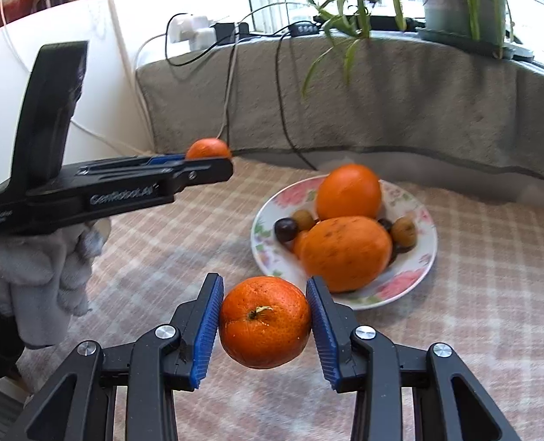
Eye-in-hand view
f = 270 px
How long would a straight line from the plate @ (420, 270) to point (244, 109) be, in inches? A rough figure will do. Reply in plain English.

Taking depth into account, the plate @ (420, 270) and point (244, 109) are 14 inches apart.

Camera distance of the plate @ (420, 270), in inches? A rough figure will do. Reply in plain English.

In this image, the depth of the plate @ (420, 270) is roughly 8 inches.

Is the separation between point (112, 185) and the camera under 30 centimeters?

Yes.

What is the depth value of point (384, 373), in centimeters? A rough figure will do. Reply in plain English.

The estimated depth of point (384, 373) from the camera is 6 centimeters.

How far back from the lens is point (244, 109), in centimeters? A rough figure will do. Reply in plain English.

From the viewpoint of this photo, point (244, 109) is 40 centimeters away.

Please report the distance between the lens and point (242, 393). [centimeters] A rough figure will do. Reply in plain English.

Relative to the camera, point (242, 393) sits at a depth of 17 centimeters.

